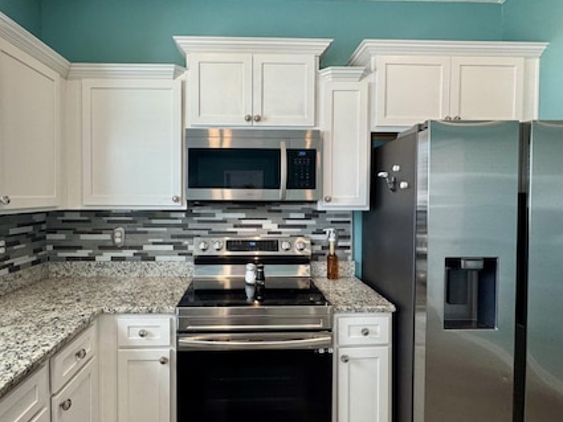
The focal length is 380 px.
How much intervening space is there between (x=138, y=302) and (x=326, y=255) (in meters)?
1.21

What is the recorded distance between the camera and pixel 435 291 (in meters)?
1.69

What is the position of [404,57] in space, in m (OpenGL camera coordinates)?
(0.68, 0.86, -2.19)

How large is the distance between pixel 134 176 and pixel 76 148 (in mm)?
357

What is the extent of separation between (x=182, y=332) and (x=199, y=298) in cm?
22

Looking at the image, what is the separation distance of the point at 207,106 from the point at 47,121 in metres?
0.82

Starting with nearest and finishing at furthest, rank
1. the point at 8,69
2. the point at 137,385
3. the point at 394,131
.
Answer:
the point at 8,69, the point at 137,385, the point at 394,131

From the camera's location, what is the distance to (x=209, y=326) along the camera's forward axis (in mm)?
1812

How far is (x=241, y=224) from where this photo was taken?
8.15 feet

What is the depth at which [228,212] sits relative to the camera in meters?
2.47

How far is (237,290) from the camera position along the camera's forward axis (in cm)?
222

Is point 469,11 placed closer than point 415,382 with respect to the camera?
No

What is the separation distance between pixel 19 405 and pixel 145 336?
2.20ft

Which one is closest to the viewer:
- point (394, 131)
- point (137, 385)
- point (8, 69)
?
point (8, 69)

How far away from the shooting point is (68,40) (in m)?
2.36

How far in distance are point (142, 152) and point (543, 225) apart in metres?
1.99

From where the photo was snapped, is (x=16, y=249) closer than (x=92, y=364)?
No

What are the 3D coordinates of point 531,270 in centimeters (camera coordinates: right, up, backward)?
(105, -25, -171)

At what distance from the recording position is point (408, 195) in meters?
1.82

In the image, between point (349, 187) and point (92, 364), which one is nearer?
point (92, 364)

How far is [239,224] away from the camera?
248 centimetres

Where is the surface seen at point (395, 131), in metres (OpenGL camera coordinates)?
(0.65, 0.46, -2.25)

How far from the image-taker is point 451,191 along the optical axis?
167 cm
